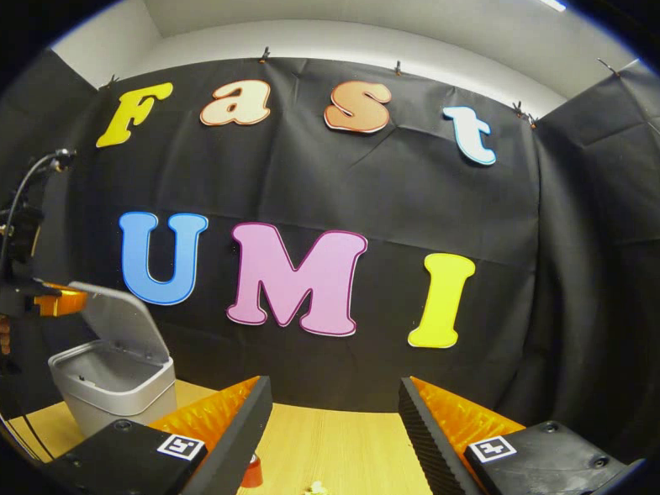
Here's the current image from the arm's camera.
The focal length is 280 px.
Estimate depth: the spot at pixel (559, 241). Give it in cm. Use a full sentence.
Looking through the camera, the spot at pixel (559, 241) is about 69.3 centimeters away.

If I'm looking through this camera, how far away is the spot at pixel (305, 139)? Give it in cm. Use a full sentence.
The spot at pixel (305, 139) appears at a camera distance of 76.5 centimeters.

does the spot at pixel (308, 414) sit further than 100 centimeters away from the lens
No

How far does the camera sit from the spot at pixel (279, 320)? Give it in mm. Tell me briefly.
The depth of the spot at pixel (279, 320) is 714 millimeters.

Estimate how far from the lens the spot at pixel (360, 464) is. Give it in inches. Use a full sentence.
The range from the camera to the spot at pixel (360, 464) is 17.5 inches.

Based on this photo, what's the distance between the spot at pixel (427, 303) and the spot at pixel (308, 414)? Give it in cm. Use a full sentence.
The distance separating the spot at pixel (427, 303) and the spot at pixel (308, 414) is roughly 53.5 centimeters.

